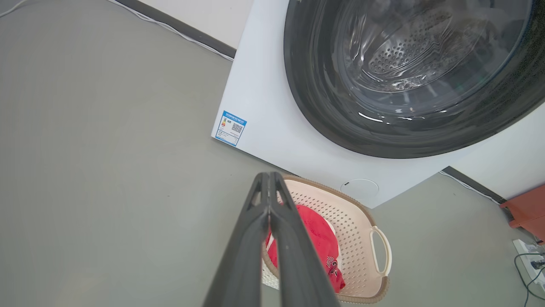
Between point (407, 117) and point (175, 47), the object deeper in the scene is point (175, 47).
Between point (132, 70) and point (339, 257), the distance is 881 millimetres.
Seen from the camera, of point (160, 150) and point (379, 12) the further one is point (160, 150).
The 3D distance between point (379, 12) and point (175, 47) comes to 833 millimetres.
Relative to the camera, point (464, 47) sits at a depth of 378 millimetres.
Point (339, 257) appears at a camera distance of 547 millimetres.
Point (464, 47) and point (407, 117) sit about 159 millimetres from each other.
